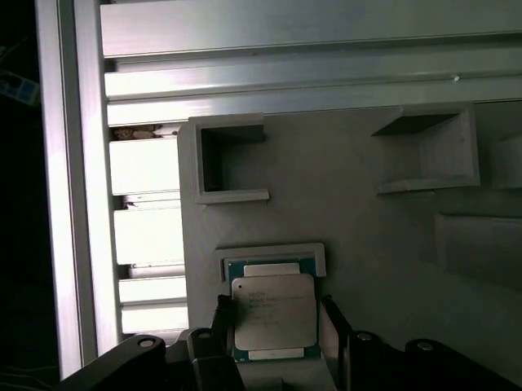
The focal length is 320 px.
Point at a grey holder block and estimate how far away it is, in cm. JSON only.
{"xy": [430, 142], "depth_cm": 16.9}
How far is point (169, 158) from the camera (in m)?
0.184
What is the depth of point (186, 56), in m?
0.186
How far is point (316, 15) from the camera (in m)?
0.186
